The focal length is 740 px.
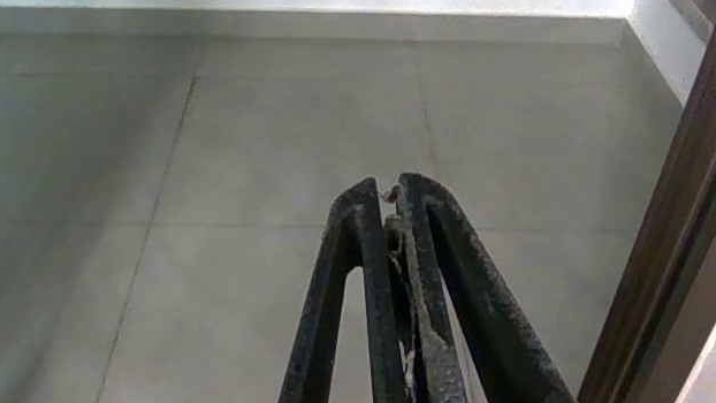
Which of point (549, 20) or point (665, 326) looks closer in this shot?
point (665, 326)

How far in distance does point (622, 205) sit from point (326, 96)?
2.210 ft

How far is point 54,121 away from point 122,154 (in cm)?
21.0

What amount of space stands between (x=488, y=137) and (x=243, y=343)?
69.4 cm

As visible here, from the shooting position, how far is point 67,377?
3.836 feet

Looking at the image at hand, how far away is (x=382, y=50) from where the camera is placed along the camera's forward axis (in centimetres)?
179.5

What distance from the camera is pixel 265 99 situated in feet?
5.489

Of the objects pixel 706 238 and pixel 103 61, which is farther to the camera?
pixel 103 61

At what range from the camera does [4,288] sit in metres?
1.291

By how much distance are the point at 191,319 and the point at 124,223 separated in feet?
0.901

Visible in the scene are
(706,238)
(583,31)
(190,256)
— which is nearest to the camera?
(706,238)

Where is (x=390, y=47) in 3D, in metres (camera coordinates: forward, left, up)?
(1.803, -0.077, 0.372)

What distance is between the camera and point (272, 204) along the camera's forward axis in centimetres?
143.2

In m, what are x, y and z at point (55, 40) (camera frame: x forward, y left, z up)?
(1.841, 0.766, 0.406)

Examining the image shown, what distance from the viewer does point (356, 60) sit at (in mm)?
1764

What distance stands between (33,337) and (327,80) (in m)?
0.856

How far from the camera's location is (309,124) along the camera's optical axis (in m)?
1.599

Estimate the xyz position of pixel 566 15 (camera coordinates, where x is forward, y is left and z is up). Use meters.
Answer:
(1.996, -0.556, 0.496)

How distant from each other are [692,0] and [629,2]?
0.373 meters

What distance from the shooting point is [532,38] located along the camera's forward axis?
6.004ft

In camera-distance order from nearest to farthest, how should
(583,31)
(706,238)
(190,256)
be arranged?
(706,238) → (190,256) → (583,31)

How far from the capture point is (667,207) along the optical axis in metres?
0.737

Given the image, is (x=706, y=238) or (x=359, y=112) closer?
(x=706, y=238)
